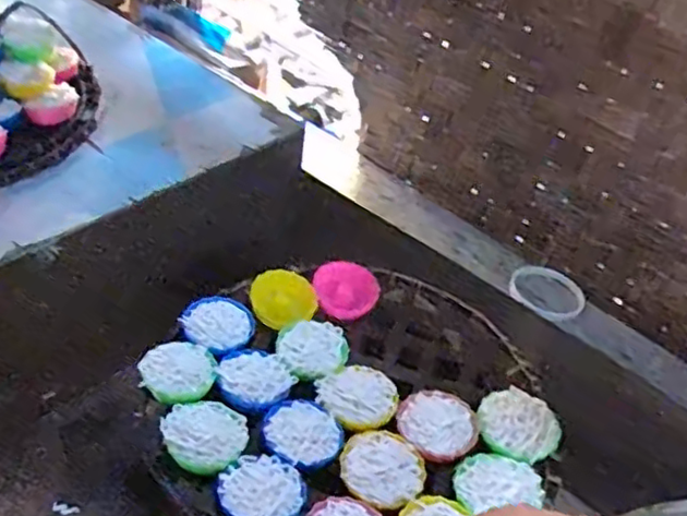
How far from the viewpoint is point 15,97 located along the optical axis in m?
0.76

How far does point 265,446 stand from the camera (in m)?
0.53

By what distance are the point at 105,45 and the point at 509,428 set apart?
69.9 cm

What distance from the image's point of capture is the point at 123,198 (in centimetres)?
73.3

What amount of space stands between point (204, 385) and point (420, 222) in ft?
1.68

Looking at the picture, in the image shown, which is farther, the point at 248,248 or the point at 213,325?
the point at 248,248

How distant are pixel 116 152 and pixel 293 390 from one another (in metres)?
0.37

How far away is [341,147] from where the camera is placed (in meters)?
1.14

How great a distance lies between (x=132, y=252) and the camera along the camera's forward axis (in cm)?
75.5

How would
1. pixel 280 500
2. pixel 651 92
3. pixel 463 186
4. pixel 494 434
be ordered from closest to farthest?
pixel 280 500 < pixel 494 434 < pixel 651 92 < pixel 463 186

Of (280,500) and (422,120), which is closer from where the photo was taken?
(280,500)

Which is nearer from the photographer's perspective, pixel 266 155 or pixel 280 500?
pixel 280 500

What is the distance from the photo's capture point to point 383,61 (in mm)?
1037

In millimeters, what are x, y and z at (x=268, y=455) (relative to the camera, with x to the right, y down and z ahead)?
(-56, 149, 529)

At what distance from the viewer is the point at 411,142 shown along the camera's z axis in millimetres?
1056

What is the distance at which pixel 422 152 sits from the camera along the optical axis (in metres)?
1.05

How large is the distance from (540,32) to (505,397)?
44.2 cm

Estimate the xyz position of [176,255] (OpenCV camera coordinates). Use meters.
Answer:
(-0.192, -0.003, 0.800)

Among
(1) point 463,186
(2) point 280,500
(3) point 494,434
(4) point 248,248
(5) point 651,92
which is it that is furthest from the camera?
(1) point 463,186

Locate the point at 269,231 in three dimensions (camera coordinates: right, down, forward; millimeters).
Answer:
(-90, -31, 864)

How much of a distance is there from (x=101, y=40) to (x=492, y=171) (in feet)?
1.79

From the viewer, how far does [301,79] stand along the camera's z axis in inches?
50.00

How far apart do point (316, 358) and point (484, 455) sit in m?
0.15
